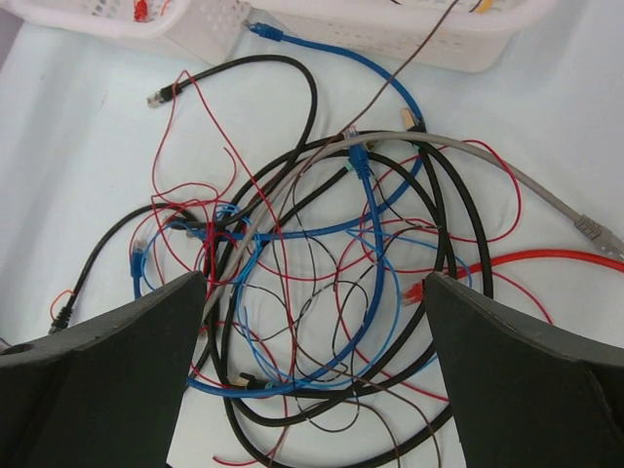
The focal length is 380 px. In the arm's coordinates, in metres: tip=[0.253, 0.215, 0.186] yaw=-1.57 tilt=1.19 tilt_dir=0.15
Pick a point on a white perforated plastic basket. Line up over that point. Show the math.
White perforated plastic basket: pixel (361, 17)
Where the gripper would land: (394, 312)
Error right in the image ≈ 0.010 m (measured parallel to the ground, though from here the point appears left of the landing spot)
Error up in the image ≈ 0.183 m
Image right, in the arm's axes = (cos(yaw), sin(yaw)) = (cos(-1.57), sin(-1.57)) = (0.001, -1.000)
Image up, in the arm's axes = (-sin(yaw), cos(yaw)) = (1.000, 0.001)
Move = error right × image right + error up × image up = 0.010 × (0.001, -1.000) + 0.183 × (1.000, 0.001) = (0.183, -0.010) m
New position = tip + move = (0.253, 0.215) + (0.183, -0.010) = (0.436, 0.205) m
Length of the move = √(0.183² + (-0.010)²) = 0.183 m
Lined up to begin with (within 0.02 m)? 0.183 ≥ 0.02, so no
